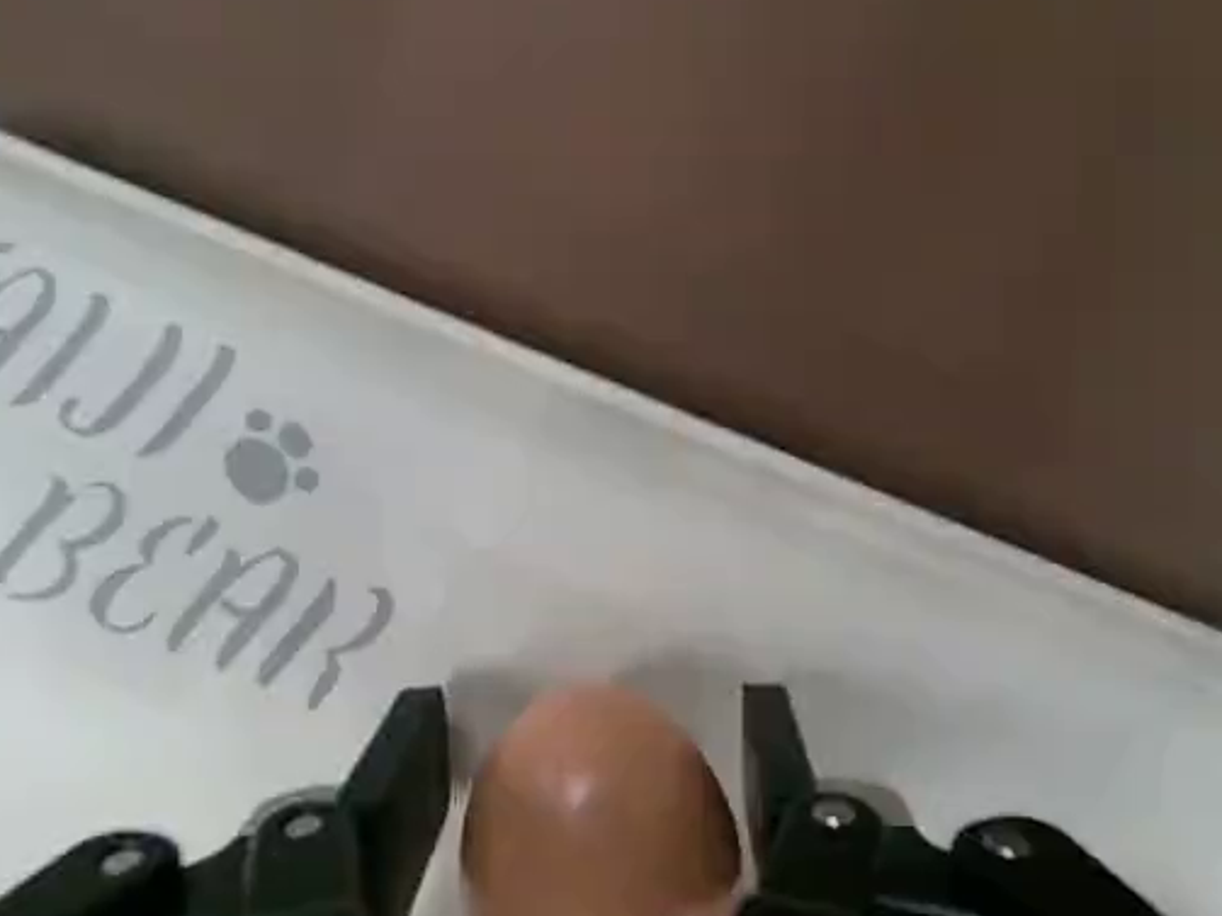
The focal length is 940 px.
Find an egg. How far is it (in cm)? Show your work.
Position in the image: (596, 844)
Edges: (465, 828), (734, 828)
Size in pixels = 734 - 465 = 269 px
Physical size ≈ 3.9 cm
Depth = focal length · physical size / size in pixels = 940 · 3.9 / 269 = 13.6 cm
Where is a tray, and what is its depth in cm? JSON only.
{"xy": [207, 492], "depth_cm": 16.0}
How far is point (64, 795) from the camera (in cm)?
15.9
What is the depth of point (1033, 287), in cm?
16.9
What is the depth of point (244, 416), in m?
0.161
